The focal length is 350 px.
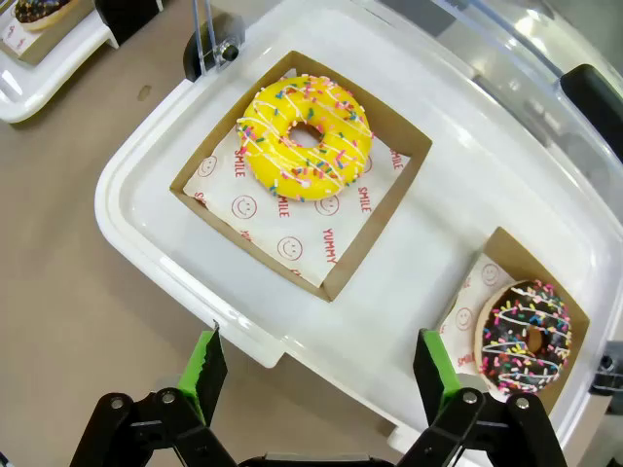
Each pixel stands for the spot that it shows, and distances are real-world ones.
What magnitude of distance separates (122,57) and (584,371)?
543mm

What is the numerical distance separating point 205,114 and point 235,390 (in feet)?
0.69

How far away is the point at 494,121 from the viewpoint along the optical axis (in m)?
0.29

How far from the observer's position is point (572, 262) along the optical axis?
11.36 inches

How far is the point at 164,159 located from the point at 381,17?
0.775 ft

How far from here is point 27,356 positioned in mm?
211

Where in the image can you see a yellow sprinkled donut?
(304, 136)

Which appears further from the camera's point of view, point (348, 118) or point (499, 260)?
point (499, 260)

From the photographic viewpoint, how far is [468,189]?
280mm

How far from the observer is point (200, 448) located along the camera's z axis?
3.06 inches

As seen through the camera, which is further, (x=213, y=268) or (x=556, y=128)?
(x=556, y=128)

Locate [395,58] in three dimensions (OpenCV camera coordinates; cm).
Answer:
(7.7, -16.9, 29.1)

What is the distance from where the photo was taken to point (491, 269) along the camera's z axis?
0.27 metres

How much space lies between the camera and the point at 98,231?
0.780 feet

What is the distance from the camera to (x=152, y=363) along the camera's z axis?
0.23 metres

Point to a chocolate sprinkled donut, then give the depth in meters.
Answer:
(528, 336), 0.228 meters

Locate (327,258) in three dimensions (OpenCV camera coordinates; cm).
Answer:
(1.1, 1.2, 25.2)

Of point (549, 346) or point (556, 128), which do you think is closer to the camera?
point (549, 346)

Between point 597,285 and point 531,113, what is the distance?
19.8 cm
